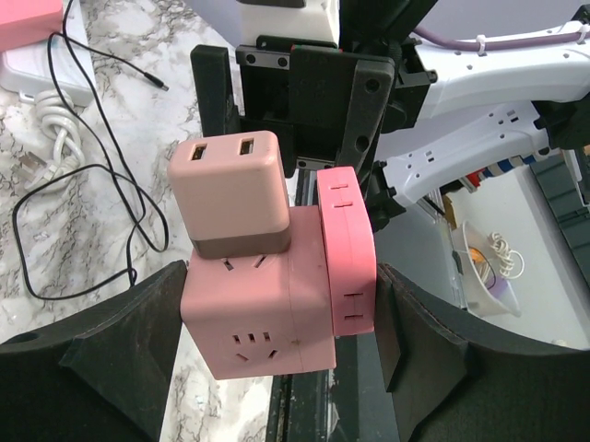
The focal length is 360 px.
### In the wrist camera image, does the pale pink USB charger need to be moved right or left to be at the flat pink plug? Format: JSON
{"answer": "right"}

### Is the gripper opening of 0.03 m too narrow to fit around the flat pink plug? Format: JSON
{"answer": false}

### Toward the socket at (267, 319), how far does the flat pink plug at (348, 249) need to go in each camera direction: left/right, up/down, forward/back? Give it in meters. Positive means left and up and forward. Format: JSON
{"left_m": 0.028, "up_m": -0.028, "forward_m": 0.016}

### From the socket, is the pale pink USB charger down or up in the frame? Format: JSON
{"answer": "up"}

